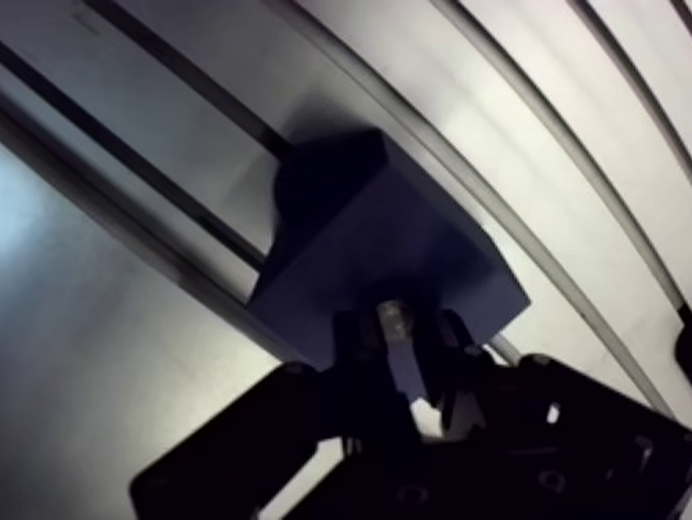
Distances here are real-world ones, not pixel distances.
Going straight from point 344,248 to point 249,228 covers 0.085 metres.
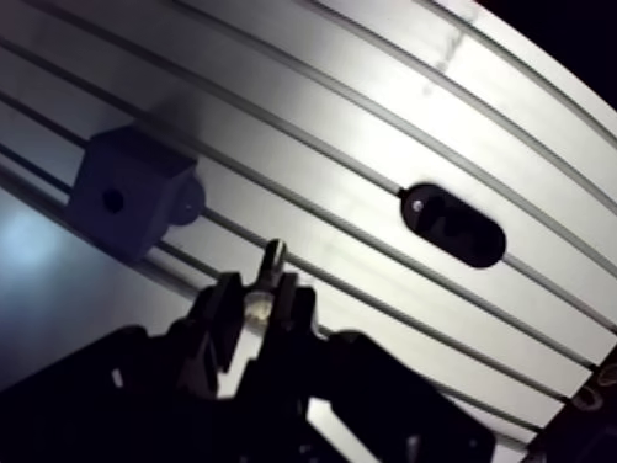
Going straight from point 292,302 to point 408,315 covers 0.298 metres.
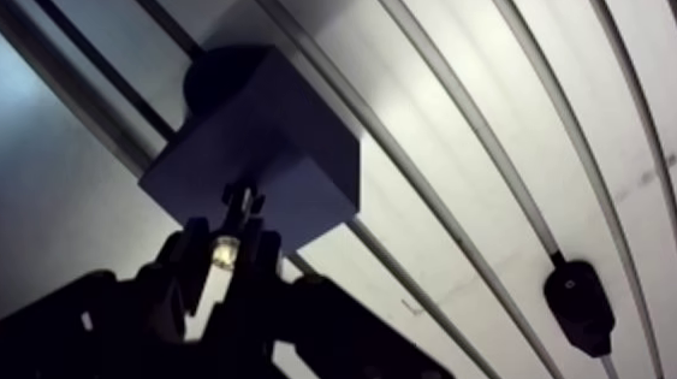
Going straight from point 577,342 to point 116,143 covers 0.369 metres.
